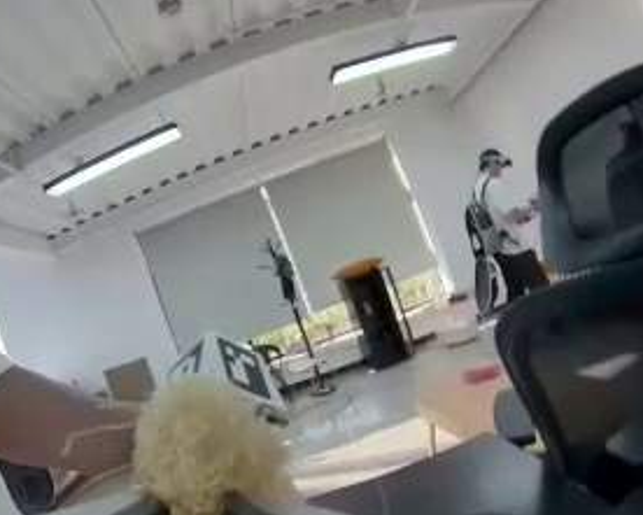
From the camera, how far is the spot at pixel (322, 159), in metres? Roughly is fine. approx. 4.3 meters
Which has the larger depth value, the pale scrubber located at (203, 443) or the spot at pixel (10, 140)? the spot at pixel (10, 140)
Would you say the spot at pixel (40, 80) or the spot at pixel (26, 294) is farther from the camera? the spot at pixel (26, 294)
Is the spot at pixel (318, 71) at a shallower depth than the spot at pixel (434, 115)? (yes/no) yes
How far is the pale scrubber located at (203, 443) from the spot at pixel (318, 71), in metres? Roughly is fine. approx. 3.5 meters
What's the camera depth reading for the spot at pixel (206, 124), in metres? Roughly is fine. approx. 3.1 meters
